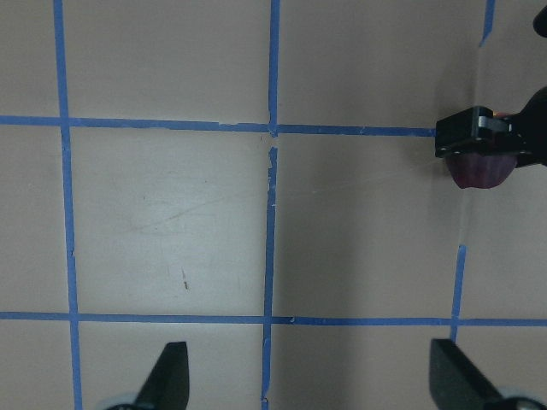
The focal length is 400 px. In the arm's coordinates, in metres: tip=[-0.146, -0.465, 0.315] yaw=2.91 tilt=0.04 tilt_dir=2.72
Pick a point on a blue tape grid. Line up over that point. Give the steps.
Blue tape grid: at (63, 121)
Spot straight below the gripper: (277, 222)
Offset right in the picture: about -0.242 m
Offset up in the picture: about 0.124 m
Picture right, in the arm's axes = (cos(yaw), sin(yaw)) = (cos(2.91), sin(2.91)) = (-0.973, 0.230)
Picture up, in the arm's axes = (-sin(yaw), cos(yaw)) = (-0.230, -0.973)
Move = offset right * picture right + offset up * picture up = -0.242 * (-0.973, 0.230) + 0.124 * (-0.230, -0.973) = (0.207, -0.176) m
New position = tip + move = (-0.146, -0.465) + (0.207, -0.176) = (0.061, -0.641) m
Distance to move = sqrt(0.207^2 + (-0.176)^2) = 0.272 m
Lined up to begin with (within 0.02 m)? 0.272 >= 0.02, so no
